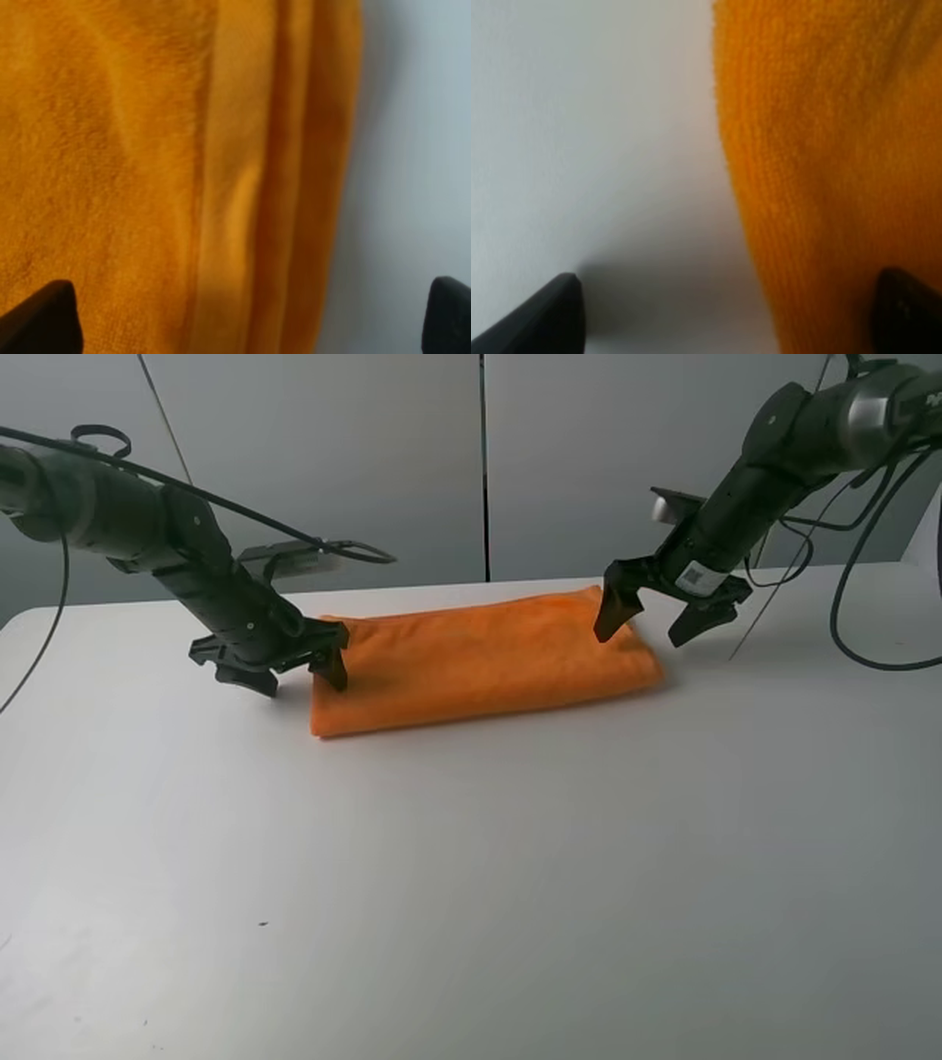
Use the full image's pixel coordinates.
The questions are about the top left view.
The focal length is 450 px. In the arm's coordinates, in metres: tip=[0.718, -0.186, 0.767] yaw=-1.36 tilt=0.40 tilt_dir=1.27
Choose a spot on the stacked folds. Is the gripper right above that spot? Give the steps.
Stacked folds: at (243, 184)
Spot straight below the gripper: (257, 274)
Gap right in the picture ≈ -0.006 m
Gap up in the picture ≈ 0.026 m
Picture right, in the arm's axes = (cos(yaw), sin(yaw)) = (cos(-1.36), sin(-1.36)) = (0.209, -0.978)
Picture up, in the arm's axes = (-sin(yaw), cos(yaw)) = (0.978, 0.209)
Move = gap right × picture right + gap up × picture up = -0.006 × (0.209, -0.978) + 0.026 × (0.978, 0.209) = (0.024, 0.011) m
Goal = tip + move = (0.718, -0.186) + (0.024, 0.011) = (0.742, -0.175) m
Distance to move = √(0.024² + 0.011²) = 0.026 m
Lined up (within 0.02 m)? 0.026 ≥ 0.02, so no
